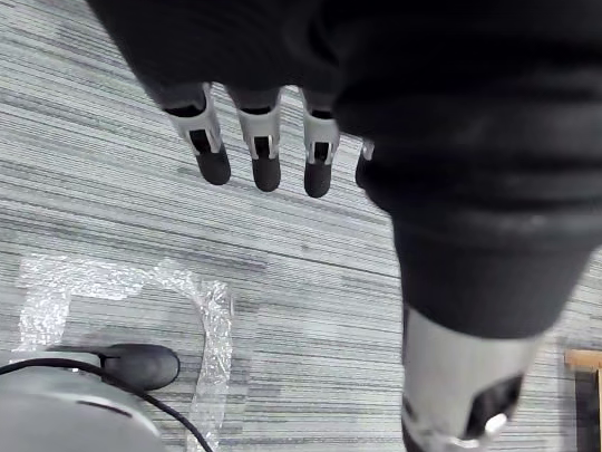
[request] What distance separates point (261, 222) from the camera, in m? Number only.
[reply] 0.62
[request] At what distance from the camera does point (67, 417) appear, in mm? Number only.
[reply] 197
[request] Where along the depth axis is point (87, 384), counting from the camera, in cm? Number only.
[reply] 23
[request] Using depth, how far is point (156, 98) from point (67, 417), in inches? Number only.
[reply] 8
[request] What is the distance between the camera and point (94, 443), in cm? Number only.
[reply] 19
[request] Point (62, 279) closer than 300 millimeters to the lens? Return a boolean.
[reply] False
